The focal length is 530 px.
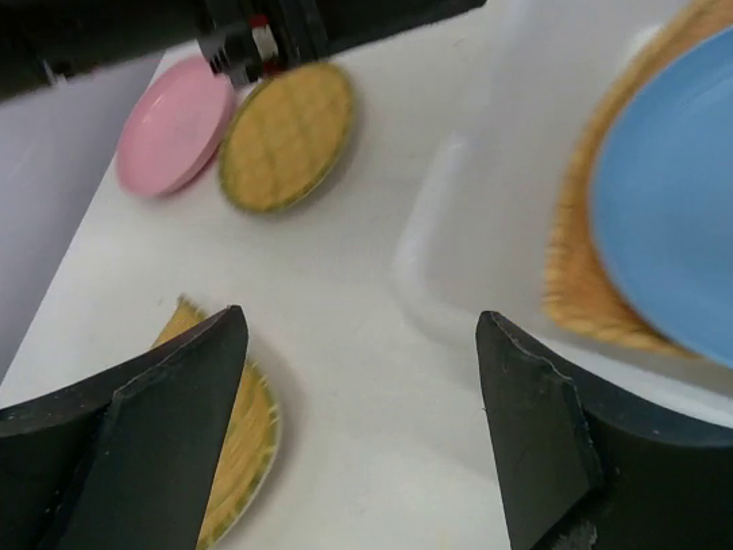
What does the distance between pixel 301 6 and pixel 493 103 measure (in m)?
0.159

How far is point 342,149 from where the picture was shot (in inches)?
19.48

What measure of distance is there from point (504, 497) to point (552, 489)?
0.121 ft

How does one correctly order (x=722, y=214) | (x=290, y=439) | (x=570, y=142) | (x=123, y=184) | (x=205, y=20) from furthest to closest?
(x=123, y=184) > (x=290, y=439) > (x=570, y=142) > (x=722, y=214) > (x=205, y=20)

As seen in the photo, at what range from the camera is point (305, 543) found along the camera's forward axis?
396 millimetres

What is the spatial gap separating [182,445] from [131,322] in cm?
55.1

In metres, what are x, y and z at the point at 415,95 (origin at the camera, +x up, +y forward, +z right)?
(0.166, 0.483, 0.045)

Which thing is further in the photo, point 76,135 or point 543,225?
point 76,135

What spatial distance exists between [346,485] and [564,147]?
0.293 metres

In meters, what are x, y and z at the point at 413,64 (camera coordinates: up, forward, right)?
(0.200, 0.496, 0.045)

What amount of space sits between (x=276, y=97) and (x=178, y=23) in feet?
1.357

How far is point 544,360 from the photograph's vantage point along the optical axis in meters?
0.103

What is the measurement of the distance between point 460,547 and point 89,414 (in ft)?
1.036

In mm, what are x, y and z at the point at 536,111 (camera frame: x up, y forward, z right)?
(98, 311, 102)

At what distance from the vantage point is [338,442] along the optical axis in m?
0.409

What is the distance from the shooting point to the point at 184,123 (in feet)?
2.220

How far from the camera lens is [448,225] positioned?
283 millimetres

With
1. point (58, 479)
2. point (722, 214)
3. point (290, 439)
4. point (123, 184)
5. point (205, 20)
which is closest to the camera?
point (58, 479)

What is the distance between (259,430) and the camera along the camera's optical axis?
42.3cm

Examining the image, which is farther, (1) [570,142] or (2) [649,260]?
(1) [570,142]

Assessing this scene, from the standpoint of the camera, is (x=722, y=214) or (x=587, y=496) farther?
(x=722, y=214)

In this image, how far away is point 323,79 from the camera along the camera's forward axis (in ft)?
1.756

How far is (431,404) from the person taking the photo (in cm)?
37.7
